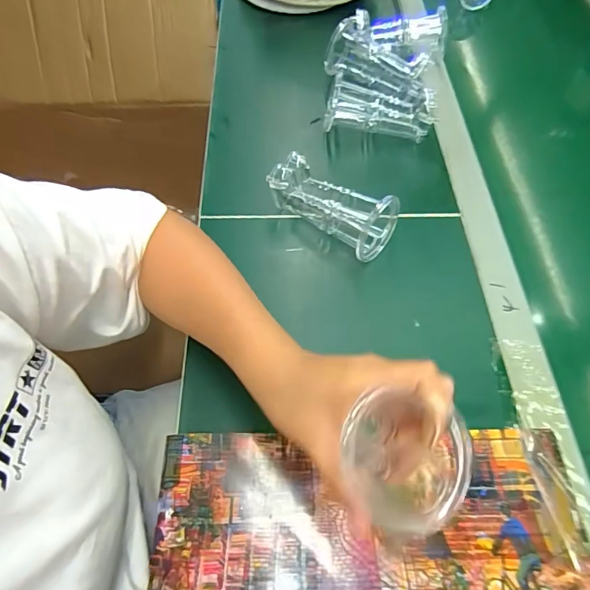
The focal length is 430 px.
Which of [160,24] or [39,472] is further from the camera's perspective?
[160,24]

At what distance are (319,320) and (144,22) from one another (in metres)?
0.64

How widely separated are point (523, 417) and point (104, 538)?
0.35 metres

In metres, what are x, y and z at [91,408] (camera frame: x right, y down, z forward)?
(-0.154, 0.086, 0.327)

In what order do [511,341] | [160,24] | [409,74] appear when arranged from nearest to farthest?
[511,341] → [409,74] → [160,24]

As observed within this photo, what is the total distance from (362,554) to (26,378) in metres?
0.27

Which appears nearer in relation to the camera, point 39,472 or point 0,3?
point 39,472

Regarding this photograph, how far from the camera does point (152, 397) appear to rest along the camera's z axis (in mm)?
542

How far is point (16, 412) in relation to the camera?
26.7 cm

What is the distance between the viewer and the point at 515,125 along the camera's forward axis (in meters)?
1.51

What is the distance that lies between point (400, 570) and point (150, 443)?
0.947ft

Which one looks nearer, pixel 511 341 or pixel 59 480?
pixel 59 480

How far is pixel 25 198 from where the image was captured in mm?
283

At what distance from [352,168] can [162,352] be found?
1.162 feet

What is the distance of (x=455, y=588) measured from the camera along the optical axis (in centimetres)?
31.3

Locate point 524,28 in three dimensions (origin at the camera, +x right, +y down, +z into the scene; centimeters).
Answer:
(62.9, -73.0, 118.8)

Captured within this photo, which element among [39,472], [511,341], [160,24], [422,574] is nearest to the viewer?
[39,472]

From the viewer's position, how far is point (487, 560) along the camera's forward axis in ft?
1.06

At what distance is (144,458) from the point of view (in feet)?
1.54

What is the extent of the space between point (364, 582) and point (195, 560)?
0.405 feet

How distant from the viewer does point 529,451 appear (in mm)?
362

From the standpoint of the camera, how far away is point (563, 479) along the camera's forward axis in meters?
0.35

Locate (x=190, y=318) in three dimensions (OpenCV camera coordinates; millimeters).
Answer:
(-87, 20, 364)
